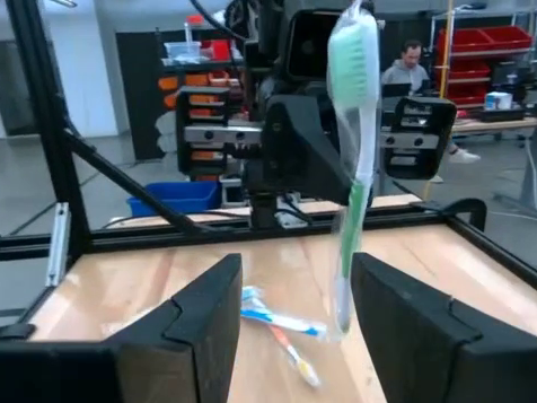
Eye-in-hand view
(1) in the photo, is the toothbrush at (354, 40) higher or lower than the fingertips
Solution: higher
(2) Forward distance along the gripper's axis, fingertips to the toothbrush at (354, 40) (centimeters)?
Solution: 4.3 centimeters
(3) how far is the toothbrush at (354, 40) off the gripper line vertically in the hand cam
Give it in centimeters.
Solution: up: 6.5 centimeters
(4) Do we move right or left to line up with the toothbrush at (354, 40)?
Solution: right
